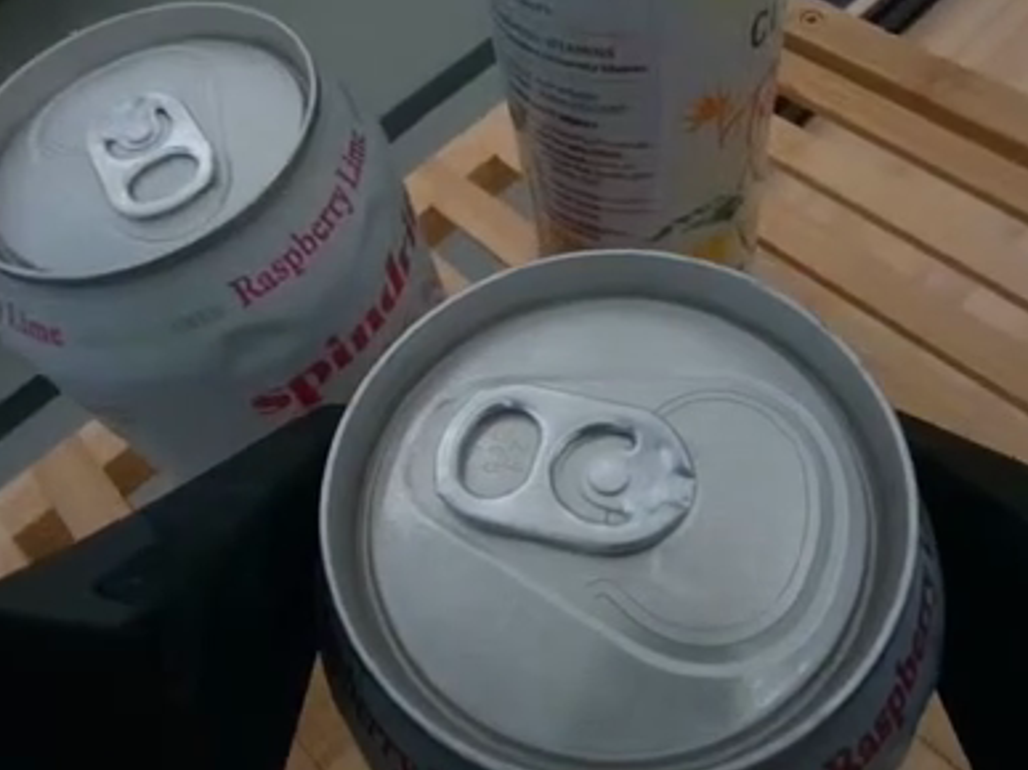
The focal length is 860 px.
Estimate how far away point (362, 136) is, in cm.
12.9
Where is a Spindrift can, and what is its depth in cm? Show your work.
Location: (630, 548)
Endpoints: (322, 515), (920, 515)
Apparent size = 920 − 322 = 598 px
Real size ≈ 5.6 cm
Depth = focal length × real size ÷ apparent size = 860 × 5.6 ÷ 598 = 8.1 cm
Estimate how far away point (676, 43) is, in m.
0.142
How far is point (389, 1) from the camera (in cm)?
202.7
